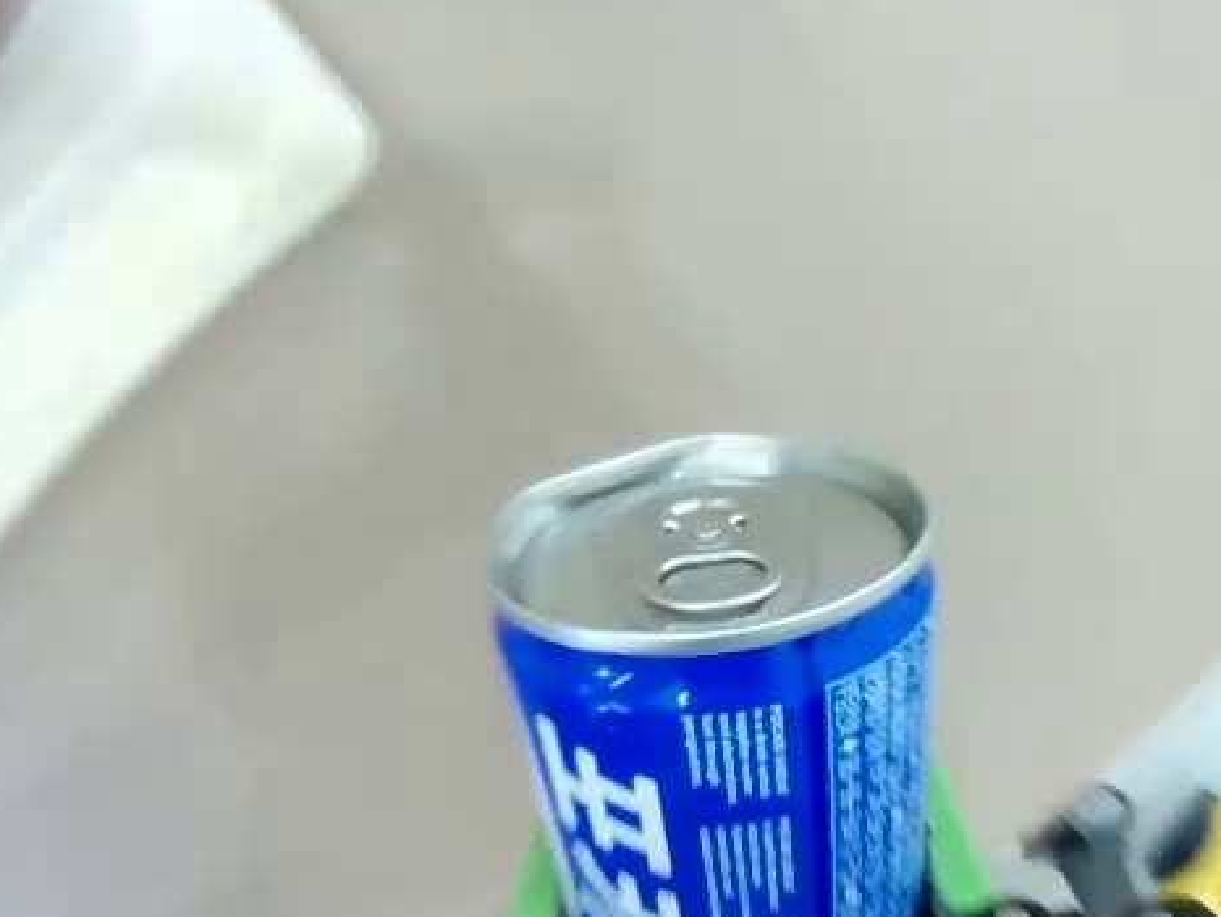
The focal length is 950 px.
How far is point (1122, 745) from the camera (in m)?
0.362
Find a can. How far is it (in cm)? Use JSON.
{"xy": [716, 598], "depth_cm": 9.1}
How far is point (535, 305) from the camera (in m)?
0.260
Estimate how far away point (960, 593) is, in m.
0.321
